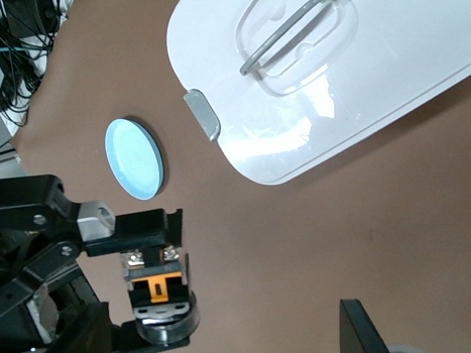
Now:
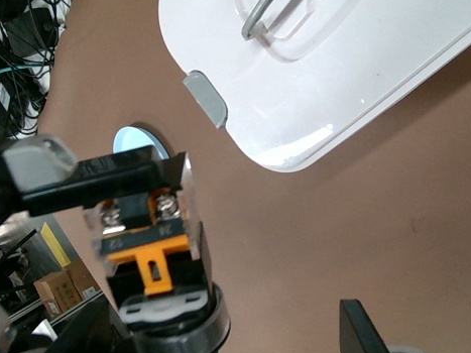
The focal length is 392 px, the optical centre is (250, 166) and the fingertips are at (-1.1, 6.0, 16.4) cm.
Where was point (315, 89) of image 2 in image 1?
[296, 121]
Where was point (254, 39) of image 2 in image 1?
[250, 74]
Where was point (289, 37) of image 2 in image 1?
[279, 76]
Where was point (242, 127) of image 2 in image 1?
[232, 143]
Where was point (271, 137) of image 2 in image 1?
[256, 155]
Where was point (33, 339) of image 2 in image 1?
[67, 318]
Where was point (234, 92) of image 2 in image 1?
[228, 113]
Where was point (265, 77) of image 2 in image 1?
[256, 104]
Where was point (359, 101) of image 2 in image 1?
[331, 136]
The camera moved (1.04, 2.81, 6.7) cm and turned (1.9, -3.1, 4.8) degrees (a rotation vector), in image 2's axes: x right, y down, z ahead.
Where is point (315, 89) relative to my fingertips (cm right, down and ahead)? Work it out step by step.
In image 1: (296, 121)
Lens distortion: small
With the camera's turn undone = (296, 121) rotated by (-1.9, 3.1, -4.8) degrees = (314, 129)
Parallax in y = 129 − 89 = 40 px
Pixels from centre = 129 − 166 = -37 px
Depth = (focal length × move down − pixels from centre × move ahead) ÷ parallax = (392 × 2.81 − (-37) × 6.7) ÷ 40 = (1101.52 − (-247.9)) ÷ 40 = 1349.42 ÷ 40 = 33.7 cm
Right of the camera = (x − centre x) × depth ÷ focal length = (315 − 250) × 33.7 ÷ 392 = 5.6 cm
Down from the camera = (y − centre y) × depth ÷ focal length = (89 − 166) × 33.7 ÷ 392 = -6.6 cm
Offset = (right, down, depth) − fingertips = (5.6, -6.6, 33.7) − (-1.1, 6.0, 16.4) = (6.7, -12.6, 17.3) cm
Between the fingers? no
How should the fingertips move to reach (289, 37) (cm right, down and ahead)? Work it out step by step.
In image 1: (279, 76)
Lens distortion: small
With the camera's turn undone = (279, 76) rotated by (-1.9, 3.1, -4.8) degrees = (293, 86)
Parallax in y = 86 − 37 = 49 px
Pixels from centre = 86 − 166 = -80 px
Depth = (focal length × move down − pixels from centre × move ahead) ÷ parallax = (392 × 2.81 − (-80) × 6.7) ÷ 49 = (1101.52 − (-536)) ÷ 49 = 1637.52 ÷ 49 = 33.4 cm
Right of the camera = (x − centre x) × depth ÷ focal length = (289 − 250) × 33.4 ÷ 392 = 3.3 cm
Down from the camera = (y − centre y) × depth ÷ focal length = (37 − 166) × 33.4 ÷ 392 = -11.0 cm
Offset = (right, down, depth) − fingertips = (3.3, -11.0, 33.4) − (-1.1, 6.0, 16.4) = (4.4, -17.0, 17.0) cm
Between the fingers? no
